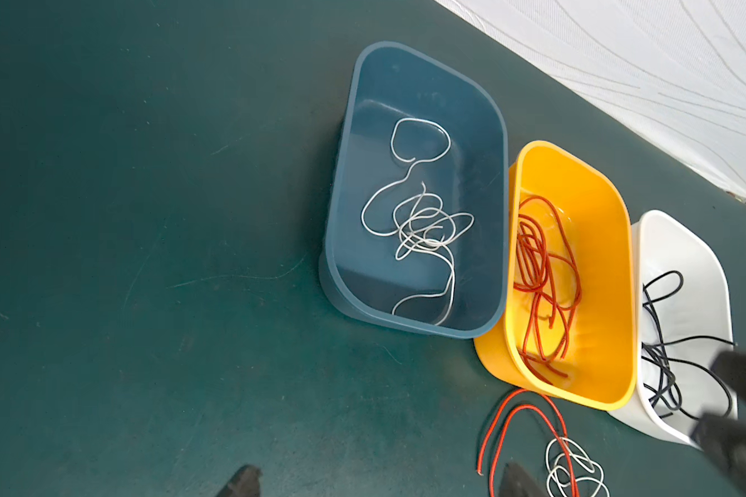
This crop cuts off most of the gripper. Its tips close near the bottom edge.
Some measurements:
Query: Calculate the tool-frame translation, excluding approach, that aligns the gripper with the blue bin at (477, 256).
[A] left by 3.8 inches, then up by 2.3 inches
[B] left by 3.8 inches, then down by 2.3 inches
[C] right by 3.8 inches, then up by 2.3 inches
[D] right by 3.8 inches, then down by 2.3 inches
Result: [D]
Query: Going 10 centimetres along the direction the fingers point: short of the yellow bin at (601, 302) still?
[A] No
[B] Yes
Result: [B]
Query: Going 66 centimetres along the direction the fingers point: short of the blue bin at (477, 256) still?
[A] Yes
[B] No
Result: [B]
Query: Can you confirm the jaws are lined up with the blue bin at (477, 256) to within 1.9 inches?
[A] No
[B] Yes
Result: [A]
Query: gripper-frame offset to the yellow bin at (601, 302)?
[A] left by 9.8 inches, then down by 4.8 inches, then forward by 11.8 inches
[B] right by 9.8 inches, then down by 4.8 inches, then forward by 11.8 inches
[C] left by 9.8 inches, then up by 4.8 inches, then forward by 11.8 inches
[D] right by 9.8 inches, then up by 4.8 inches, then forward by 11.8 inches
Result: [B]
